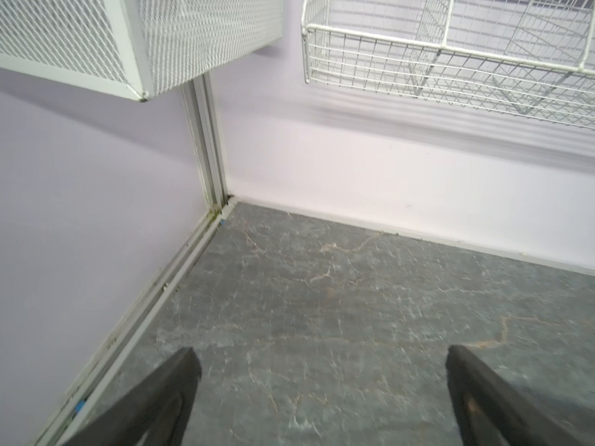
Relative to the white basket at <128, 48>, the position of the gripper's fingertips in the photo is lower.
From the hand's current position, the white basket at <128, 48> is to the left.
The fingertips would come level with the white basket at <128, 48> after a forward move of 8.6 centimetres.
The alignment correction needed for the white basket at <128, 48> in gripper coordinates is 9.2 centimetres left and 10.3 centimetres up.
